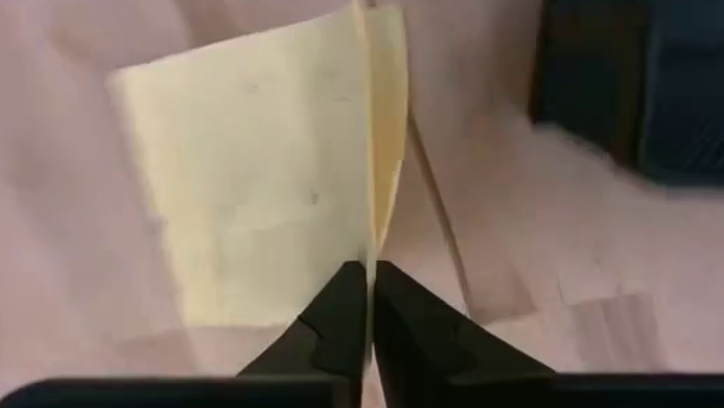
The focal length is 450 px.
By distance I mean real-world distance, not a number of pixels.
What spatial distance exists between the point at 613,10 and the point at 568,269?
0.060 m

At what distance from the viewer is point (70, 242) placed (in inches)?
5.39

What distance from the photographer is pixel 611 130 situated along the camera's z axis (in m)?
0.100

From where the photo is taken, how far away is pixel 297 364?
0.196ft

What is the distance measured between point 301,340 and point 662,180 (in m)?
0.086

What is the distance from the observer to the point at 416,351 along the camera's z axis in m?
0.068

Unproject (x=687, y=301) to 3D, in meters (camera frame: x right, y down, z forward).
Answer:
(0.080, 0.024, 0.116)

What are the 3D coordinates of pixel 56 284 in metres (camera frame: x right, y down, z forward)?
(-0.102, 0.027, 0.143)

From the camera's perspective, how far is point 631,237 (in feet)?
0.369

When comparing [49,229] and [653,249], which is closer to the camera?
[653,249]

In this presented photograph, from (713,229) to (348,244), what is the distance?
86 millimetres

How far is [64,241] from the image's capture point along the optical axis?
0.450ft

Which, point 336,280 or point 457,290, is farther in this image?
point 457,290

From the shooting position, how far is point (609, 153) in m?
0.103

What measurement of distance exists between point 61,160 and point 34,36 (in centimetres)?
3.4

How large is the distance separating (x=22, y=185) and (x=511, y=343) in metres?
0.153

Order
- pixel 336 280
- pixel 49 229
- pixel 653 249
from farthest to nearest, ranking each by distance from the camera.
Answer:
pixel 49 229, pixel 653 249, pixel 336 280

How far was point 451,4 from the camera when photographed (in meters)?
0.102

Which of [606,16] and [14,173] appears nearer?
[606,16]

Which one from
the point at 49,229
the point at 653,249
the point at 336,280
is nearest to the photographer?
the point at 336,280

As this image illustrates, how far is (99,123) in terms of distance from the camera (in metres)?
0.122

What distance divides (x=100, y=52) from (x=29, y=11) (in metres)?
0.022

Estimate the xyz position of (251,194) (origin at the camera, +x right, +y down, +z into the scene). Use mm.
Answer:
(-30, -3, 121)
